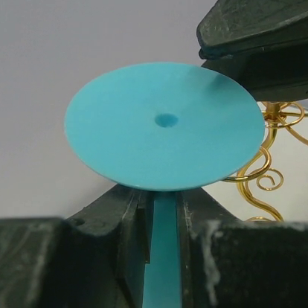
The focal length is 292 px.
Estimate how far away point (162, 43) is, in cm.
66.7
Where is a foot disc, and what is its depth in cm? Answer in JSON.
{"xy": [163, 122], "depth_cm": 11.0}
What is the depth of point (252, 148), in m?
0.097
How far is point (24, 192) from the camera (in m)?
0.530
